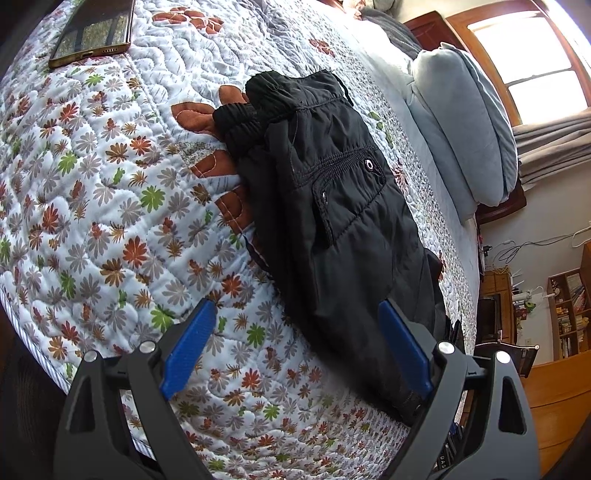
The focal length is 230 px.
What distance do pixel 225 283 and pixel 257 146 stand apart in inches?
3.46

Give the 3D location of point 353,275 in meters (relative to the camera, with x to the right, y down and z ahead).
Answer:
(0.042, 0.024, 0.165)

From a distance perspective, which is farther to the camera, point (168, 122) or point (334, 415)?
point (334, 415)

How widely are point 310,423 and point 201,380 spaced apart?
11.1 cm

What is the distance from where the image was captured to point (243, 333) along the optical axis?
0.13 meters

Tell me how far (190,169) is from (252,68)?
0.482 feet

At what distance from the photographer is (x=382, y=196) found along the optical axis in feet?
0.70

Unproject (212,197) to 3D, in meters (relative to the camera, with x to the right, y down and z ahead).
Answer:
(-0.053, -0.029, 0.134)

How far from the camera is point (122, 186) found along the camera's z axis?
0.301ft

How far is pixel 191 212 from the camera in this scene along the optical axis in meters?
0.12

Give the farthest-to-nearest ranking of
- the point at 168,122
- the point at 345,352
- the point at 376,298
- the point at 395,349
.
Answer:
1. the point at 376,298
2. the point at 345,352
3. the point at 168,122
4. the point at 395,349

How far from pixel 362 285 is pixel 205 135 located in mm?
161

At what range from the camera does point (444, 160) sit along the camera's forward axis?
2.453 ft

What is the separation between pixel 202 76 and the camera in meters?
0.14

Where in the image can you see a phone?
[94, 31]

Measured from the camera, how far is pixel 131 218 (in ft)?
0.31

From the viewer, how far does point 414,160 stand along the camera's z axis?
565 mm

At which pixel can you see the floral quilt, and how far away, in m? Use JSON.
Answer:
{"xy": [110, 192], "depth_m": 0.087}

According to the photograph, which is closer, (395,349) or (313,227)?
(395,349)
